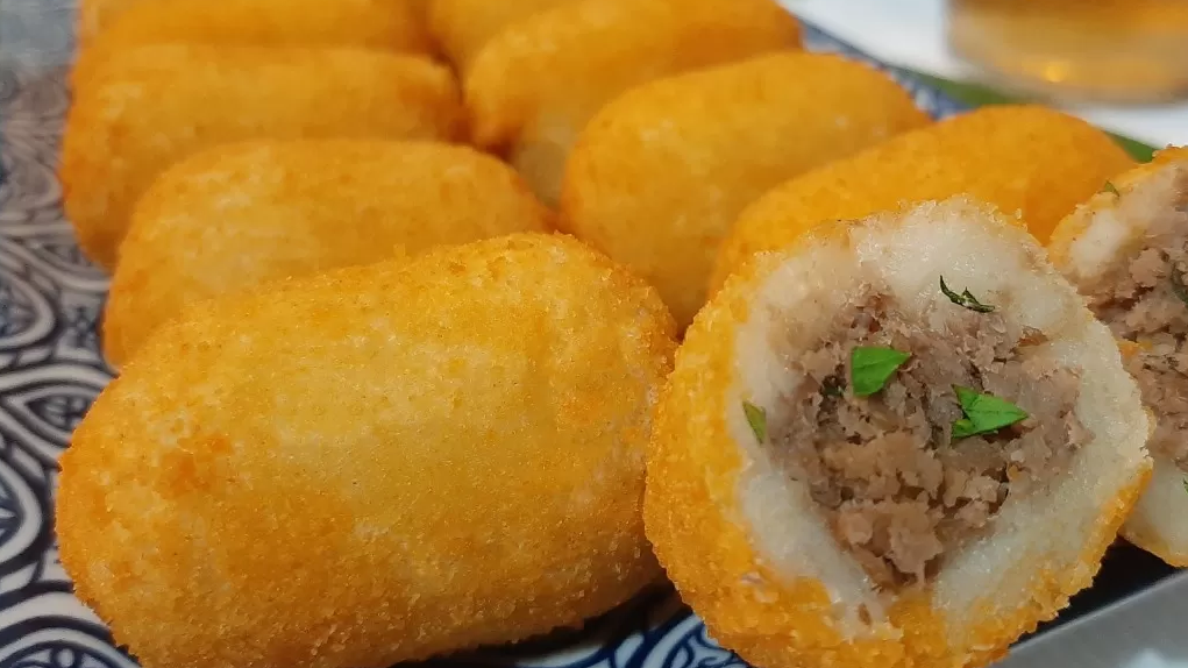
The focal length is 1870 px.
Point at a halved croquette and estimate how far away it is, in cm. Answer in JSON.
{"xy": [891, 448], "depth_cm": 18.9}
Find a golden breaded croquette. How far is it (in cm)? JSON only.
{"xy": [374, 467], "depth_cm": 20.0}
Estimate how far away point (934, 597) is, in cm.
19.0
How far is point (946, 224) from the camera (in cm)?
19.5
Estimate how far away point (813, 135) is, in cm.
23.2
